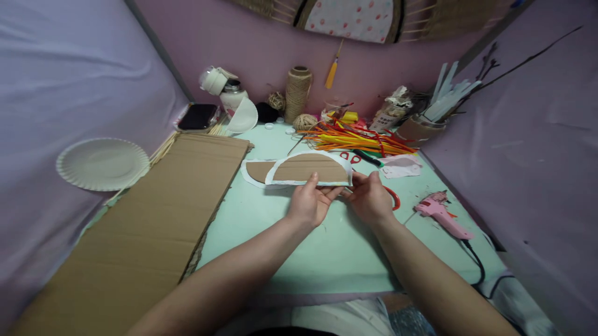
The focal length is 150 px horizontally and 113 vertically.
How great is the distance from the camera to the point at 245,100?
42.0cm

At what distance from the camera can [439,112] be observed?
1.167 feet

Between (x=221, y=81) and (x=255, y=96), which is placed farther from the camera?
(x=255, y=96)

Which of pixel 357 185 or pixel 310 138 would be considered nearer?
pixel 357 185

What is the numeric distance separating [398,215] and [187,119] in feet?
2.235

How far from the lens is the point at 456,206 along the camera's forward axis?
1.184 feet

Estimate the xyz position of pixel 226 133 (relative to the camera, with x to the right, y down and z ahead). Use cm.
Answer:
(-20.4, -14.1, 45.8)

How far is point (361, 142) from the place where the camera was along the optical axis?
0.431 metres

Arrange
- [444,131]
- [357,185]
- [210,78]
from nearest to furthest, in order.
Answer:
[357,185], [210,78], [444,131]

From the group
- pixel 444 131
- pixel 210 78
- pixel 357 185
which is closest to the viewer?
pixel 357 185

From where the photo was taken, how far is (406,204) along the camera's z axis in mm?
351

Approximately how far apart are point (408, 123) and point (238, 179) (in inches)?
19.83

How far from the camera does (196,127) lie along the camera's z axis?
0.466 meters

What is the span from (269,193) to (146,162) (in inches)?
11.92

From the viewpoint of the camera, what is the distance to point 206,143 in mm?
377

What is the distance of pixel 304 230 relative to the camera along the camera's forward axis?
0.237 metres

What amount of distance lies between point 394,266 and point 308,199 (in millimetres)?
216

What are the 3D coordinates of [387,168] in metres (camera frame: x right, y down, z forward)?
(0.275, 0.003, 0.424)

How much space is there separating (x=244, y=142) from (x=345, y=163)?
0.272m

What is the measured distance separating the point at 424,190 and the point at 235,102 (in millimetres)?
603

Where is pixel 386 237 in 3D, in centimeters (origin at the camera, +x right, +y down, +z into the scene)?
(15.9, 15.7, 24.8)

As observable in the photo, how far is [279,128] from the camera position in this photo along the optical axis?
49.6cm
